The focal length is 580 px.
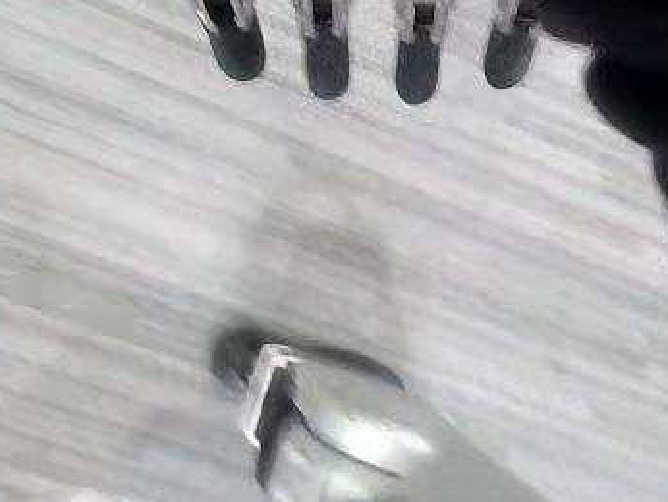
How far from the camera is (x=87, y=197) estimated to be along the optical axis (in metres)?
0.62

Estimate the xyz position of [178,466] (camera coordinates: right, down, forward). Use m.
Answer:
(-0.155, 0.219, 0.628)

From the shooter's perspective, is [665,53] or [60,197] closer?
[665,53]

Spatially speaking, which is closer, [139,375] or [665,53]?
[665,53]

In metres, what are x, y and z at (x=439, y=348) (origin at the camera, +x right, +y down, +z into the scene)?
(0.119, 0.108, 0.646)

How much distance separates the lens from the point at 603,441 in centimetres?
65.7

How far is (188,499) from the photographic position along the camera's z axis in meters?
0.63

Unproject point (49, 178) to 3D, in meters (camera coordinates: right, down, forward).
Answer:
(-0.282, -0.073, 0.620)

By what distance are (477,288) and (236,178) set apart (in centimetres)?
29.2

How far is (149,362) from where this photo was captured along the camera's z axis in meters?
0.62

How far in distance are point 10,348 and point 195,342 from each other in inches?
6.84

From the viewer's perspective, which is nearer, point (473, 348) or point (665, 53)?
point (665, 53)

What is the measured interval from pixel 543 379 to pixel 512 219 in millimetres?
187

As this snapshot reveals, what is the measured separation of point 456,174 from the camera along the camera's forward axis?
0.65 meters

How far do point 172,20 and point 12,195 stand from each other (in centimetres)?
23.9

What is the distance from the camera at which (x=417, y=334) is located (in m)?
0.64

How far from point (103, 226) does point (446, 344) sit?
0.38 m

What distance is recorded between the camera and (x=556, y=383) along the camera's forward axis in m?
0.66

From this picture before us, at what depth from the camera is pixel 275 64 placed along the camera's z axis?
633mm

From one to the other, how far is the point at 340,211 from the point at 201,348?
0.668 ft

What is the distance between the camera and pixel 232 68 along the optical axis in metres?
0.17
